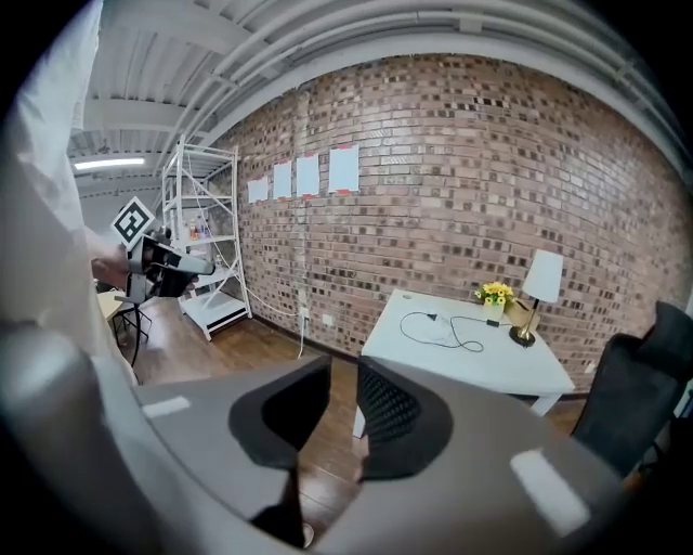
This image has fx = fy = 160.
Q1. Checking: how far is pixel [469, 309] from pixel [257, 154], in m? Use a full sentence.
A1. The segment joining pixel [469, 309] and pixel [257, 154] has a length of 2.058 m.

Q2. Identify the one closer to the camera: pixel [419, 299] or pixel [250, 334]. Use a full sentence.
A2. From the camera's viewpoint, the closer of pixel [419, 299] and pixel [250, 334] is pixel [419, 299].

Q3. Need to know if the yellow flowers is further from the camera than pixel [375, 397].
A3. Yes.

